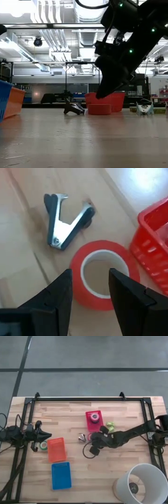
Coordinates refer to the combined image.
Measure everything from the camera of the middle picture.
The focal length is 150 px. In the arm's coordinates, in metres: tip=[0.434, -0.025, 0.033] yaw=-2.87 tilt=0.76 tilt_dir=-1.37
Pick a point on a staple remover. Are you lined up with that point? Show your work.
Staple remover: pixel (64, 223)
Spot straight below the gripper: (90, 282)
Offset right in the picture ≈ -0.024 m
Offset up in the picture ≈ 0.058 m
Picture right, in the arm's axes = (cos(yaw), sin(yaw)) = (cos(-2.87), sin(-2.87)) = (-0.963, -0.268)
Picture up, in the arm's axes = (-sin(yaw), cos(yaw)) = (0.268, -0.963)
Move = offset right · picture right + offset up · picture up = -0.024 · (-0.963, -0.268) + 0.058 · (0.268, -0.963) = (0.039, -0.049) m
Goal = tip + move = (0.434, -0.025) + (0.039, -0.049) = (0.473, -0.074) m
Length of the move = √(0.039² + (-0.049)²) = 0.063 m
Lined up (within 0.02 m)? 0.063 ≥ 0.02, so no
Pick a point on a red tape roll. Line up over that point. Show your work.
Red tape roll: pixel (101, 273)
Spot straight below the gripper: (90, 282)
Offset right in the picture ≈ 0.015 m
Offset up in the picture ≈ 0.013 m
Picture right, in the arm's axes = (cos(yaw), sin(yaw)) = (cos(-2.87), sin(-2.87)) = (-0.963, -0.268)
Picture up, in the arm's axes = (-sin(yaw), cos(yaw)) = (0.268, -0.963)
Move = offset right · picture right + offset up · picture up = 0.015 · (-0.963, -0.268) + 0.013 · (0.268, -0.963) = (-0.011, -0.017) m
Goal = tip + move = (0.434, -0.025) + (-0.011, -0.017) = (0.423, -0.042) m
Length of the move = √((-0.011)² + (-0.017)²) = 0.02025 m
Lined up before the move (within 0.02 m)? 0.02025 ≥ 0.02, so no
